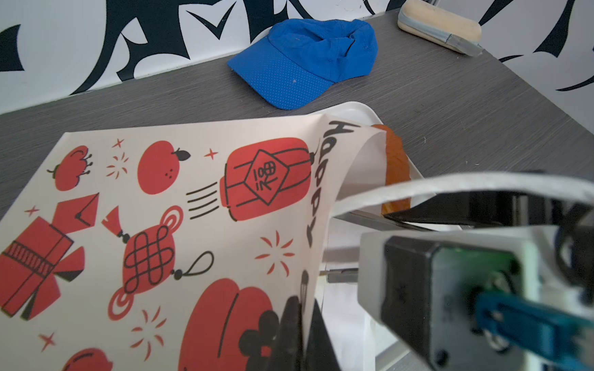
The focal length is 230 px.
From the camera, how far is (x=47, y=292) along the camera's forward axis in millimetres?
170

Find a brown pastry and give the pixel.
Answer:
(394, 163)

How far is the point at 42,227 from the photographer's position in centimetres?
19.5

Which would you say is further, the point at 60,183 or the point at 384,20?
the point at 384,20

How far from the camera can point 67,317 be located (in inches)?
6.29

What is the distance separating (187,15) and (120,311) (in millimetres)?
411

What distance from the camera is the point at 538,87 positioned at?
1.698ft

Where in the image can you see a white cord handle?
(461, 188)

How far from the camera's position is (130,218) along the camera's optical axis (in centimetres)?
18.1

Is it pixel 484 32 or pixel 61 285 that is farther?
pixel 484 32

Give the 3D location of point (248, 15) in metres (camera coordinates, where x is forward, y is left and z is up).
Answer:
(0.424, 0.090, 0.299)

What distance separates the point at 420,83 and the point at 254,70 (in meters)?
0.32

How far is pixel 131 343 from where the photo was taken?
0.471 ft

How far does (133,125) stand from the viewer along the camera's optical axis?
0.34 metres

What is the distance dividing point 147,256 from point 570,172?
0.62m

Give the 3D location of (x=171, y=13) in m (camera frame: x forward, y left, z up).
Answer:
(0.362, 0.201, 0.256)

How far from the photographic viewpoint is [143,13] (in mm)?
344

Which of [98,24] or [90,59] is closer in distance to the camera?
[98,24]

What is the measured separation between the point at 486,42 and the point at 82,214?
33.17 inches
